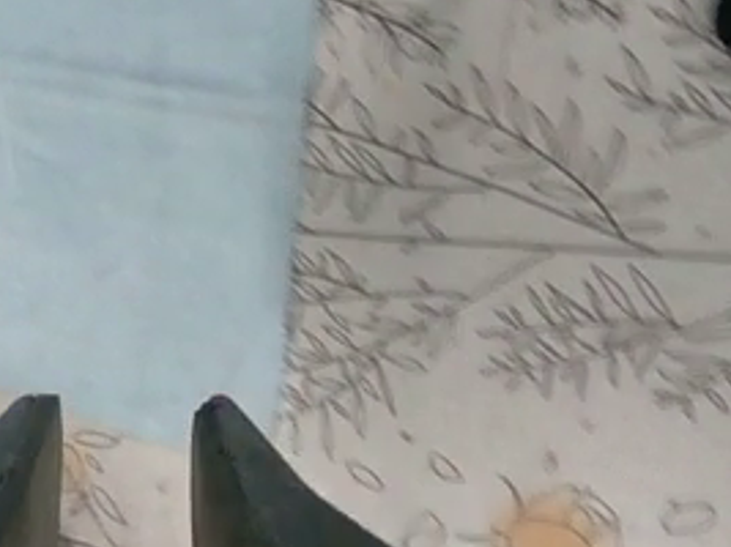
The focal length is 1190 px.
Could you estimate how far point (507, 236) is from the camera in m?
0.201

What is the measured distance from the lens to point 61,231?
0.235m

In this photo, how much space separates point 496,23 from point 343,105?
1.15 inches

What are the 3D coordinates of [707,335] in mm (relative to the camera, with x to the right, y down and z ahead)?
(50, 9, 193)

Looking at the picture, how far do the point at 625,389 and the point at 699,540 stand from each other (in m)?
0.026

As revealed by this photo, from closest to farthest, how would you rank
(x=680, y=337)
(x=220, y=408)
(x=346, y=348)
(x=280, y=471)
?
(x=280, y=471) → (x=220, y=408) → (x=680, y=337) → (x=346, y=348)

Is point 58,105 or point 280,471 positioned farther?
point 58,105

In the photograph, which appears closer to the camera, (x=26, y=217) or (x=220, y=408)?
(x=220, y=408)

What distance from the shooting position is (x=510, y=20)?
0.192 meters

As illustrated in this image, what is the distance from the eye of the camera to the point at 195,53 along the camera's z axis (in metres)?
0.214

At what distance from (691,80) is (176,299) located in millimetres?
100

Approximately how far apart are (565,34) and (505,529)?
0.084 meters

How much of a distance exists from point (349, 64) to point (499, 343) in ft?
0.175

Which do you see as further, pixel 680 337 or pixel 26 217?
pixel 26 217

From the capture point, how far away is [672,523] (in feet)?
0.662

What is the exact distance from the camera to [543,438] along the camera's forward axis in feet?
0.678

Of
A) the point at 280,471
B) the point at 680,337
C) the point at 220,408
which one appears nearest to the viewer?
the point at 280,471

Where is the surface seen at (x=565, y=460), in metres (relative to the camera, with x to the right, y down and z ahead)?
(0.032, 0.031, 0.206)

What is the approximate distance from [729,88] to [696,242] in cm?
2.3

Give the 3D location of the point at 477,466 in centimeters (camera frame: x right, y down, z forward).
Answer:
(1.8, 3.3, 21.2)

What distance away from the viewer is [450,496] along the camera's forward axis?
216mm

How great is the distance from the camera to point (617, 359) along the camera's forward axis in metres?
0.199

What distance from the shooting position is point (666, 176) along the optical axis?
189mm
